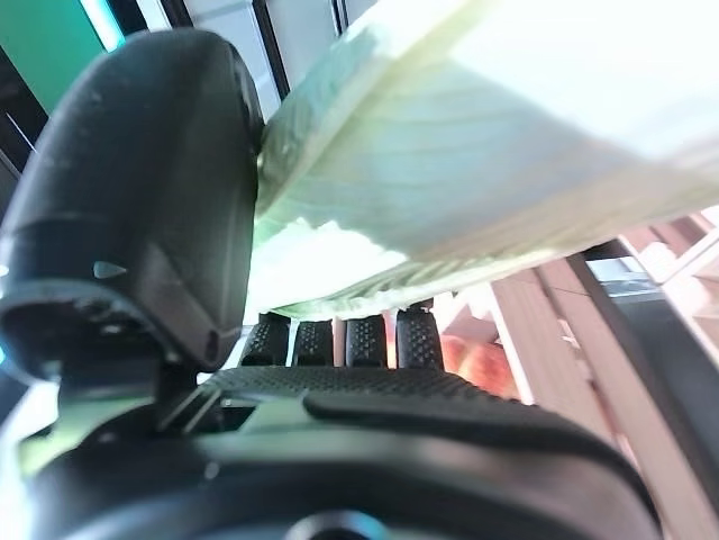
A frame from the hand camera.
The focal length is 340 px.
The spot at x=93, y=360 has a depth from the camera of 0.049 m.
